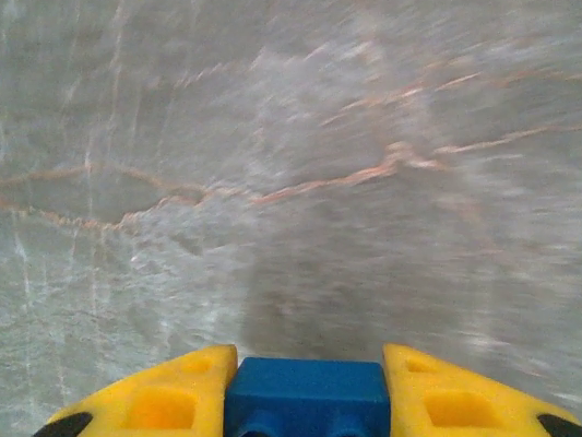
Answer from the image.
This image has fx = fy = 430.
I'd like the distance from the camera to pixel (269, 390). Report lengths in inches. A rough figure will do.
3 inches
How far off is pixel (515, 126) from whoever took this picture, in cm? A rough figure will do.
11 centimetres
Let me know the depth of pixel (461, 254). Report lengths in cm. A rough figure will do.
11 centimetres
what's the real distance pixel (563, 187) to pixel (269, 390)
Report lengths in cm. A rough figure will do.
9 centimetres
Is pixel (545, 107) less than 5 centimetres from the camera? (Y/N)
N
